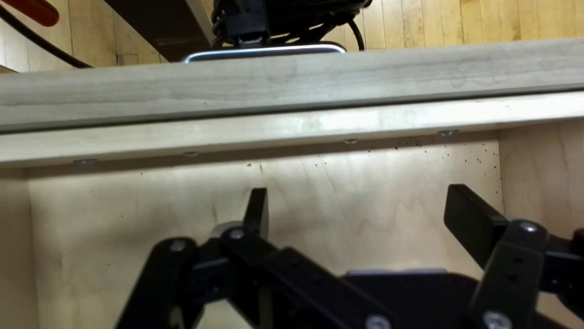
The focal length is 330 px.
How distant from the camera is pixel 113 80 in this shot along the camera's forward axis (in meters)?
0.131

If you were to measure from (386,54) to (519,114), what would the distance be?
0.246 feet

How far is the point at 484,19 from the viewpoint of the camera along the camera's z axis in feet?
3.201

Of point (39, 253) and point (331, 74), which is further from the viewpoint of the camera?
point (39, 253)

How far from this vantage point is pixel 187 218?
23.8 cm

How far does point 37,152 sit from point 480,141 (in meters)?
0.273

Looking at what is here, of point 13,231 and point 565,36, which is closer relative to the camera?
point 13,231

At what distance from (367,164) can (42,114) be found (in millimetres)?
192

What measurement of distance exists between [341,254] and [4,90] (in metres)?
0.210

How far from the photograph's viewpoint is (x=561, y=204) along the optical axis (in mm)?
200

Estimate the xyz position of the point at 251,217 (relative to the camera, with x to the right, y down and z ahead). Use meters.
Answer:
(-0.017, 0.022, 0.129)

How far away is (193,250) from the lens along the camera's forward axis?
0.105 metres

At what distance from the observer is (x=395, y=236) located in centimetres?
24.7

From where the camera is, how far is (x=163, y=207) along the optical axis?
9.35 inches

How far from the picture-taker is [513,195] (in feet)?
0.792

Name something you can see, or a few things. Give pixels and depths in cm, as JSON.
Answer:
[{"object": "drawer", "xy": [292, 125], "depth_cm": 15.1}]

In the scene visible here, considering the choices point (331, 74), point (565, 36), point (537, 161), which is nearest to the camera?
point (331, 74)

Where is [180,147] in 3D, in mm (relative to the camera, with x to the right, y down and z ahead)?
(-52, -6, 151)
